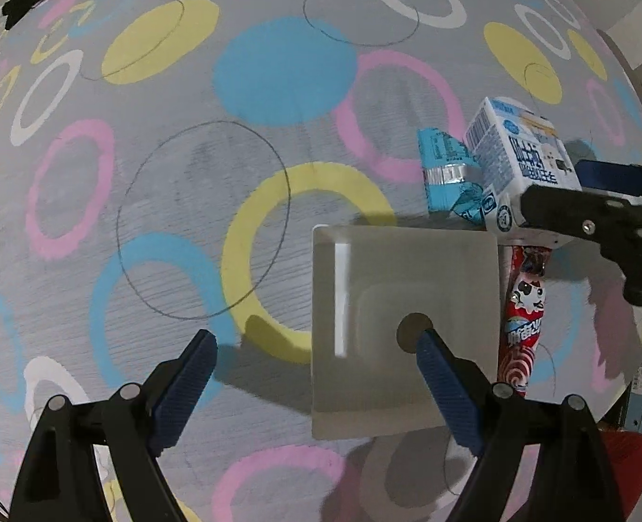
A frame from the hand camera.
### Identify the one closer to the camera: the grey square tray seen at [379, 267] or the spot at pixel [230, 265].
The grey square tray seen at [379, 267].

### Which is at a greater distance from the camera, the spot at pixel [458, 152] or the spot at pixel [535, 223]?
The spot at pixel [458, 152].

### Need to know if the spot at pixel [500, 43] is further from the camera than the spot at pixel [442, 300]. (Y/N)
Y.

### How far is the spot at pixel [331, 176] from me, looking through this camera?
Around 15.3 cm.

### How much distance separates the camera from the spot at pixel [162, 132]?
Around 14.6 cm.

